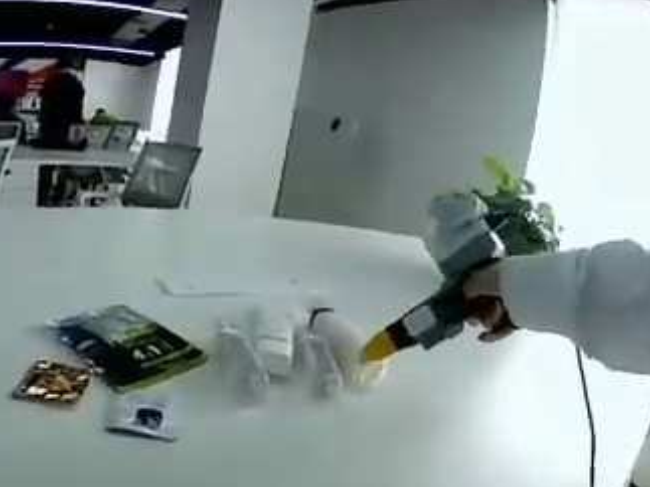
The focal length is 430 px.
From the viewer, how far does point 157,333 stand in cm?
44.5

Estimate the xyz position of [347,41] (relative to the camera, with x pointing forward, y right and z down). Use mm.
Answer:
(3807, 321, -1963)

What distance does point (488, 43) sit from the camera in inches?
107.61

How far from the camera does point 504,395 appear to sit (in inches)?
21.38

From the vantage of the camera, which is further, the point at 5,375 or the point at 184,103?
the point at 184,103

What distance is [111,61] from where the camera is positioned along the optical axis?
4.917m

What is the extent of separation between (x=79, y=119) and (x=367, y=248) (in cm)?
365.3

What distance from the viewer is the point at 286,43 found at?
10.081 feet

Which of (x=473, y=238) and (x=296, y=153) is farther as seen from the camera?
(x=296, y=153)

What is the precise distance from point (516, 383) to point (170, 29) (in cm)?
625.9

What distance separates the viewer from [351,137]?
366.4cm

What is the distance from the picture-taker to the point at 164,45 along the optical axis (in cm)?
541.0

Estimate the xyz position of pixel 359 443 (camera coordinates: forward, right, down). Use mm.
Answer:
(357, 38, 178)

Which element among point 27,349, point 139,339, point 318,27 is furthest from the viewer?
point 318,27

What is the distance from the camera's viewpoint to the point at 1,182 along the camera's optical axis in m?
1.499

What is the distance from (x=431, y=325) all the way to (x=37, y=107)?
4697 mm

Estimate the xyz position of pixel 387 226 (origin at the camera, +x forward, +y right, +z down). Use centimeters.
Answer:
(337.2, 49.9, -14.6)

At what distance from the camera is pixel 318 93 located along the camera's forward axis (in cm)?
401.9

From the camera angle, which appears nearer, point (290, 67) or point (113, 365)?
point (113, 365)

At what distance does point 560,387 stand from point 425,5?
3396mm

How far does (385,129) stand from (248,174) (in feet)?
3.855

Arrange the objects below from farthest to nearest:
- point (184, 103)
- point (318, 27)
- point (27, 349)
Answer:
point (318, 27), point (184, 103), point (27, 349)

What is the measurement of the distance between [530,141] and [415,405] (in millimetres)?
2579
